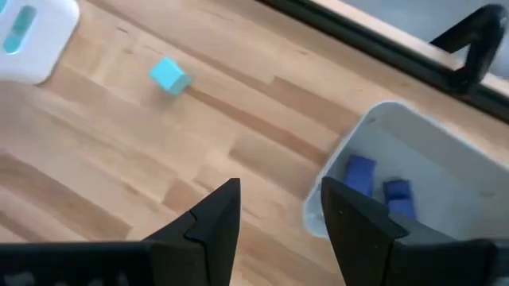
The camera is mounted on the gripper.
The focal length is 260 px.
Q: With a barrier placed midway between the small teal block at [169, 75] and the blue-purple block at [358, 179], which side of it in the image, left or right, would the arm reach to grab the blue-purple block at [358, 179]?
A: right
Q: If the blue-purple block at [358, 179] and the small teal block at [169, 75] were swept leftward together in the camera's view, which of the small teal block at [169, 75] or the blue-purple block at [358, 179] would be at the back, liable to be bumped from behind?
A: the blue-purple block
